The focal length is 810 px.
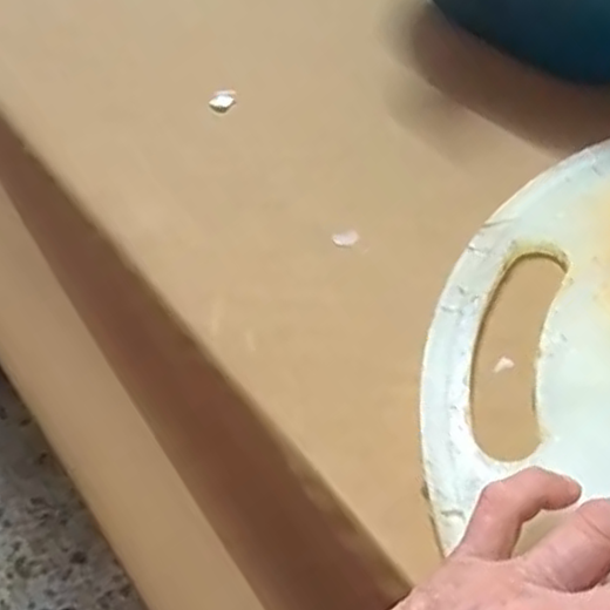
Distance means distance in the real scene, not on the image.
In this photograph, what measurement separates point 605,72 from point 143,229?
27.1 cm

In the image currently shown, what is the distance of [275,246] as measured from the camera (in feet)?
1.264

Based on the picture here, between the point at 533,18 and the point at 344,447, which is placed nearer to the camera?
the point at 344,447

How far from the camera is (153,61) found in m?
0.913

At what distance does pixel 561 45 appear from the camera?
0.432 metres

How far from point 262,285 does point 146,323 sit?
0.073 meters

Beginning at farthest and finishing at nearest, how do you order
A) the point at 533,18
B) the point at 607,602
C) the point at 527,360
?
the point at 533,18 > the point at 527,360 > the point at 607,602

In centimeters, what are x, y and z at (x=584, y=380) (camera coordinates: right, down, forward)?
(10.9, 3.0, 31.0)

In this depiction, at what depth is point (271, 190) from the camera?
0.406 meters

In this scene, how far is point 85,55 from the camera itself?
33.77 inches

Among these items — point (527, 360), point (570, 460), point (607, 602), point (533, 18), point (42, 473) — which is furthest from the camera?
point (42, 473)

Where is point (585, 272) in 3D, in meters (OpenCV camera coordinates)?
(0.122, -0.014, 0.342)

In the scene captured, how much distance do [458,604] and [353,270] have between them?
17.2cm

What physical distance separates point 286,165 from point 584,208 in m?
0.152

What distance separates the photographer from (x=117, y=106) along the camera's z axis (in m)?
0.914

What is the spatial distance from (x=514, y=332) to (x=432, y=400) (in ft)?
0.178

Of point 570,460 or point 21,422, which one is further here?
point 21,422

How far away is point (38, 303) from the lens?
30.48 inches

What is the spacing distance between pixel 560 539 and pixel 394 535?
0.070 metres

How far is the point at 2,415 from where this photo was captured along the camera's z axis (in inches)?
47.59

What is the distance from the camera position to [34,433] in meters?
1.199

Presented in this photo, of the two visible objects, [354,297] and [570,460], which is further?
[354,297]

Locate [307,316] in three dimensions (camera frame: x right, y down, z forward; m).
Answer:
(0.002, 0.005, 0.358)
